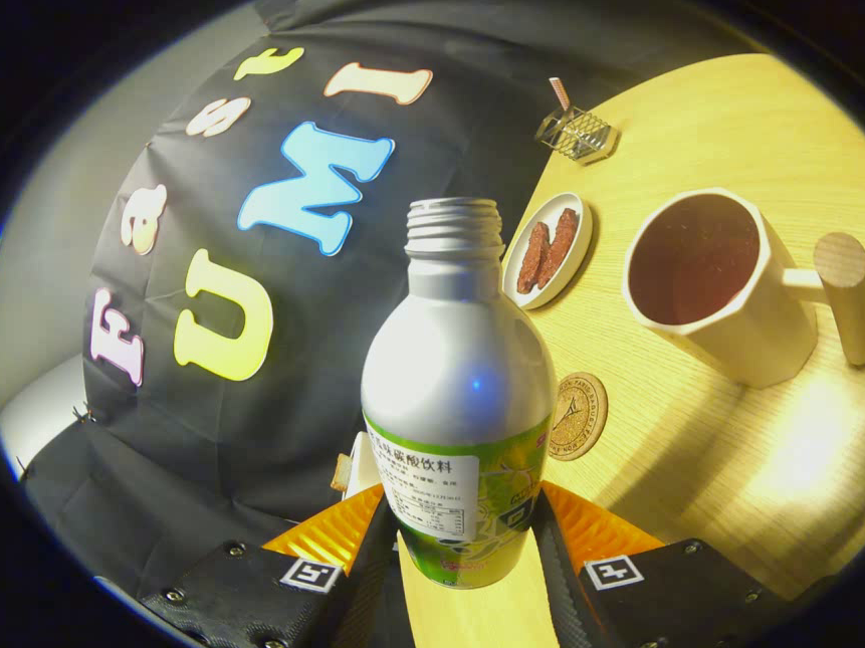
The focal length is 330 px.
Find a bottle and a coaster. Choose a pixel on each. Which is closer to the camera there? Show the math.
Bottle: at (458, 370), depth ≈ 8.2 cm
Coaster: at (583, 397), depth ≈ 33.3 cm
Depths: 8.2 < 33.3
Answer: bottle
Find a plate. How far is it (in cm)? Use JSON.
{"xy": [565, 201], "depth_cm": 48.8}
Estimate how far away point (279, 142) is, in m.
0.526
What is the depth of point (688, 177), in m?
0.265
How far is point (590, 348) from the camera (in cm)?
35.6
